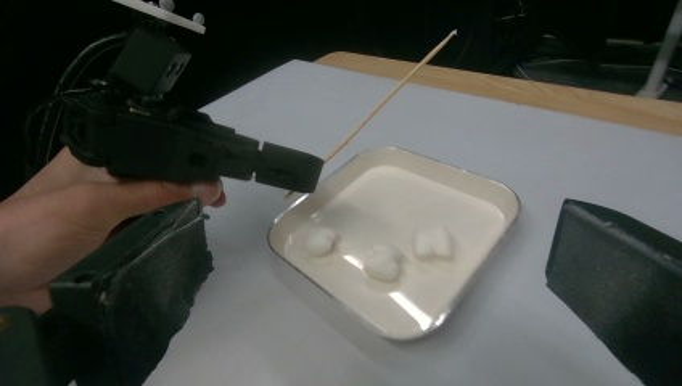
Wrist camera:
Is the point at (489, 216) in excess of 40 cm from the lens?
nope

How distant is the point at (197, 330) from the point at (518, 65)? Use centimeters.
195.5 cm

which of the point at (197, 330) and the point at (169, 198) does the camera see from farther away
the point at (197, 330)

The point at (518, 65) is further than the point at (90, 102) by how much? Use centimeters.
157.7 cm

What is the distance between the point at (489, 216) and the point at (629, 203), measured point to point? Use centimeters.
9.7 cm

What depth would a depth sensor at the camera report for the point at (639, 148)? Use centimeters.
28.9 cm

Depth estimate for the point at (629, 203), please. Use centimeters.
25.0 cm

